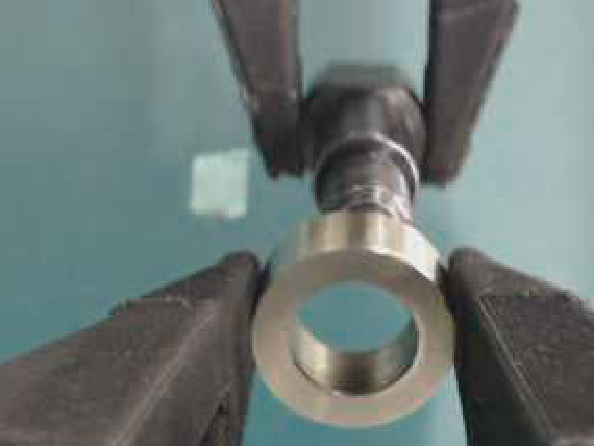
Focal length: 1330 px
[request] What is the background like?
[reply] It is a plain, blurry teal surface with a small pale patch on it.
[request] Taking depth into account, what's the distance between the surface at (142, 182) and the surface at (207, 88), in mm?
[reply] About 26 mm apart.
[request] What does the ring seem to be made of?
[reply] Shiny, silvery metal
[request] Measure how far the washer seen at (351, 324) and the surface at (128, 44) are from each other. [mm]
[reply] That's roughly 78 mm.
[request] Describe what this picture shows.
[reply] Two dark fingers at the bottom hold a shiny metal ring in front of a dark bolt-like part, which sits between another pair of dark fingers, with a plain blue-green surface behind them.
